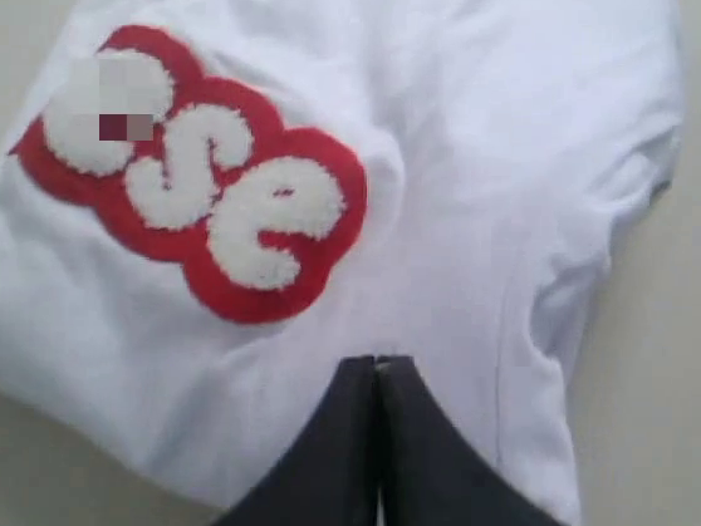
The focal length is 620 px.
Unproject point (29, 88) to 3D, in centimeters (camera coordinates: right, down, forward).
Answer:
(-13.9, -7.6, 27.2)

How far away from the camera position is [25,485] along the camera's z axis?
21.8cm

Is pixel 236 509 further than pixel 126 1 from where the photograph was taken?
No

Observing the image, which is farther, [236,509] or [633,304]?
[633,304]

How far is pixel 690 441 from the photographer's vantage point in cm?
23.6

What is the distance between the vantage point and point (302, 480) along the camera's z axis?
3.03 inches

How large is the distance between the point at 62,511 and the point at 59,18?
0.684 ft

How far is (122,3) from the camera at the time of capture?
0.280 metres

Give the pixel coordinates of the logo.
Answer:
(207, 177)

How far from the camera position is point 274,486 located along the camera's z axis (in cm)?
7.6

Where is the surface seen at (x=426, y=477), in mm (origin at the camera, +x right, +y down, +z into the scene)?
(9, 26, 76)

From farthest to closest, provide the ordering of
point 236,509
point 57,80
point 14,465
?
point 57,80, point 14,465, point 236,509

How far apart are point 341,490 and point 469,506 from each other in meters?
0.015

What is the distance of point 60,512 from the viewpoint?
0.713 feet

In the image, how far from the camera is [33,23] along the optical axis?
0.282 meters

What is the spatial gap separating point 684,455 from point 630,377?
33 mm

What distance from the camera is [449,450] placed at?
83 mm

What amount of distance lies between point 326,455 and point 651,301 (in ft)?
0.690
